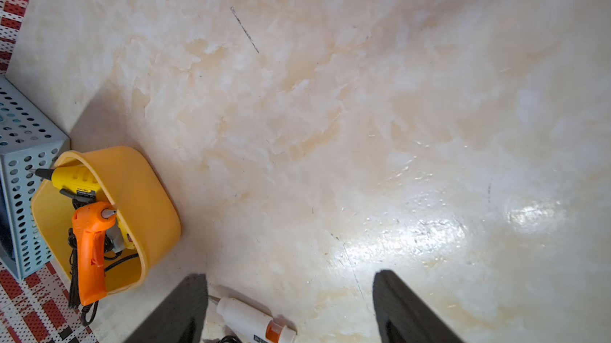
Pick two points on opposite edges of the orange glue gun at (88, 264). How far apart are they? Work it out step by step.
Actual span ≈ 12.4 cm
Edges: (83, 305), (96, 202)
Apparent span = √((96 - 83)² + (305 - 202)²) = 104 px
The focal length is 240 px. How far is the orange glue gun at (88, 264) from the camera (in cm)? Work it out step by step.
Distance from the camera = focal length · actual span / apparent span = 240 · 12.4 / 104 = 28.6 cm
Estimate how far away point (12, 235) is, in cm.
37.8
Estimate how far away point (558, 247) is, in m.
0.159
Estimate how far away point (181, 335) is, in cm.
8.1
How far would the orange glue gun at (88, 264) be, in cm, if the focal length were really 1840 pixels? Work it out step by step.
Distance from the camera = focal length · actual span / apparent span = 1840 · 12.4 / 104 = 219.4 cm
